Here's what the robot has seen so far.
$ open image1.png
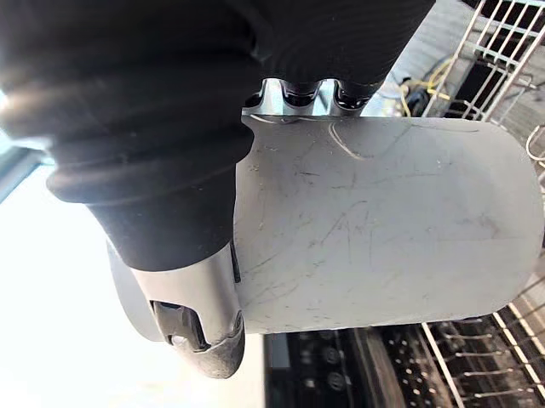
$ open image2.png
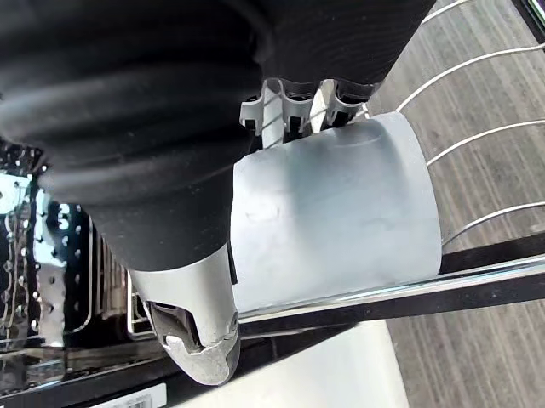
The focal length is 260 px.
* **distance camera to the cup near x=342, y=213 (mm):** 105
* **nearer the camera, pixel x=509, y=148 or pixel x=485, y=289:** pixel x=485, y=289
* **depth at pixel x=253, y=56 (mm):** 58
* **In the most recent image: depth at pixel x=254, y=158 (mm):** 118
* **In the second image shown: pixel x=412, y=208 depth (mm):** 99
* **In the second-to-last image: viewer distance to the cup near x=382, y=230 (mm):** 82
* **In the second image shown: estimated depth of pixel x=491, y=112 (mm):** 442
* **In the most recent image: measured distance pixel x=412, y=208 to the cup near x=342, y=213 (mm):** 26
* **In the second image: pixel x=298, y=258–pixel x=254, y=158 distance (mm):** 49
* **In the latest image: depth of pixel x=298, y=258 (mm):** 111
